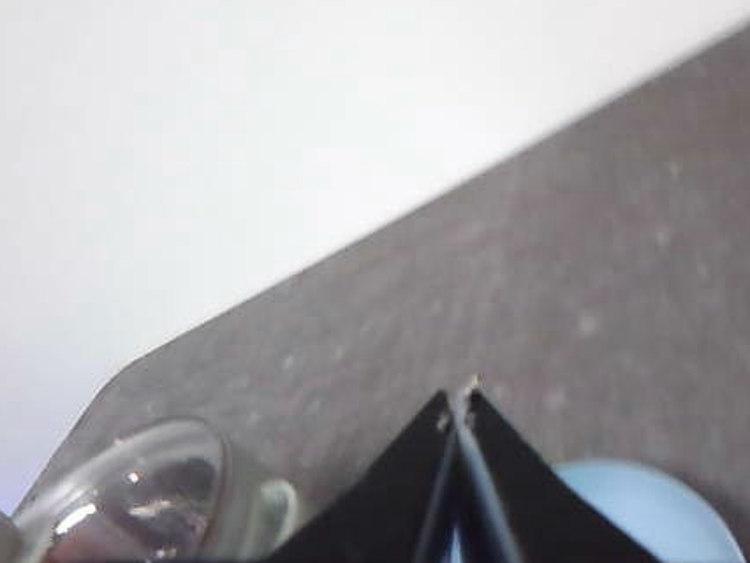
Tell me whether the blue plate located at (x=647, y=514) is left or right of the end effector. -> right
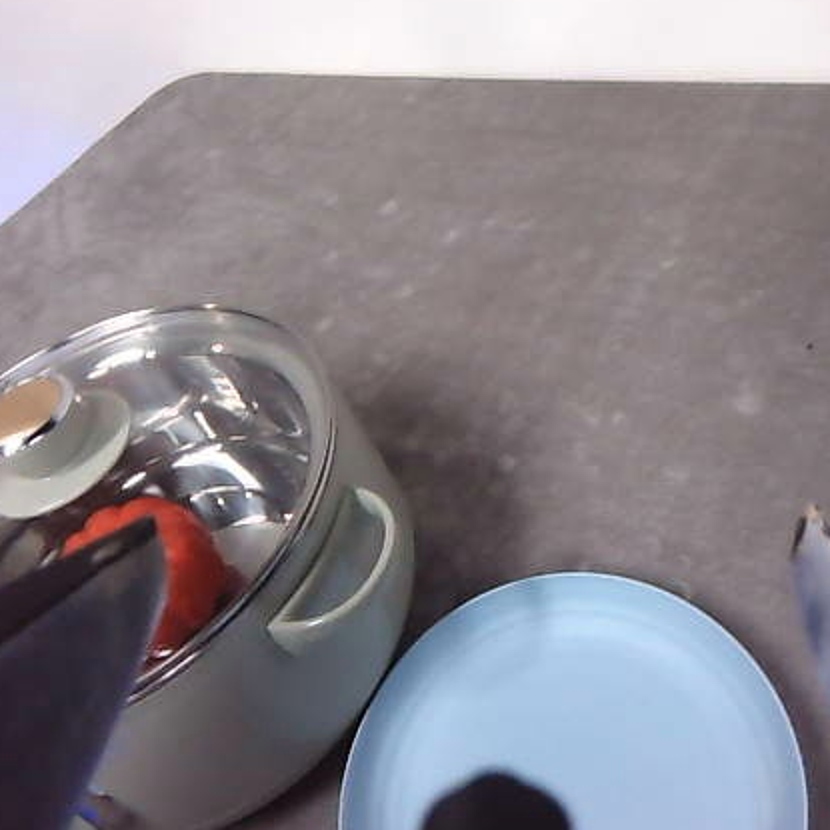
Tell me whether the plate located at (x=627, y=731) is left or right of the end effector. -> right
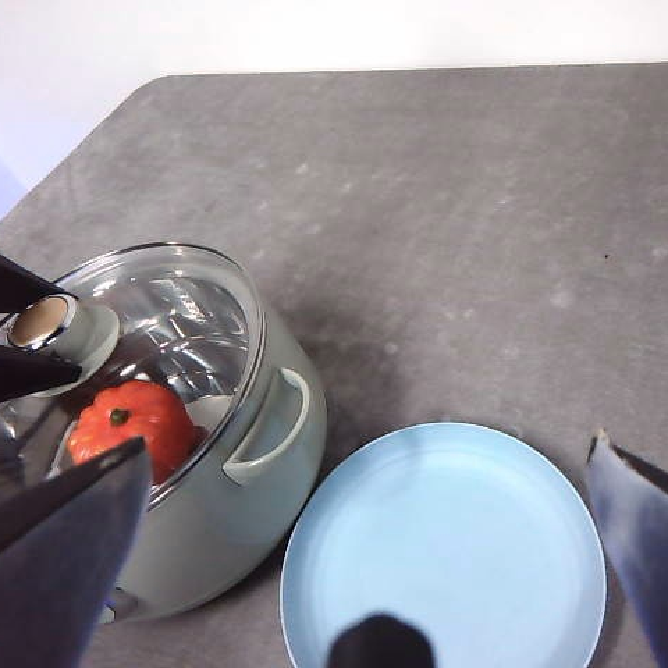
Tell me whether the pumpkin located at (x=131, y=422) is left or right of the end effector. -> left
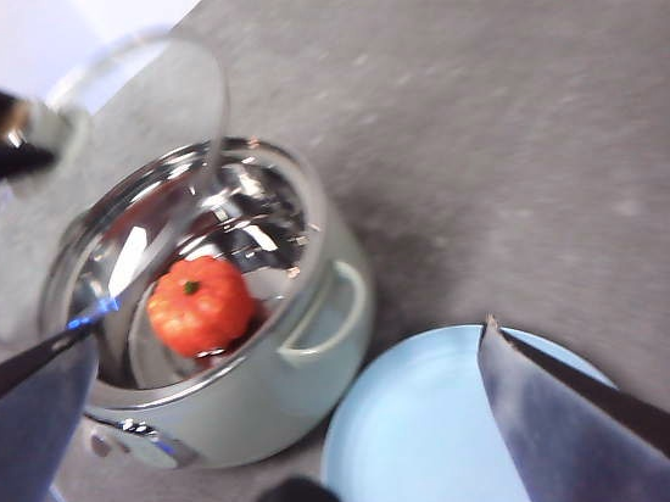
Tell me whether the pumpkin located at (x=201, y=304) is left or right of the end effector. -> left
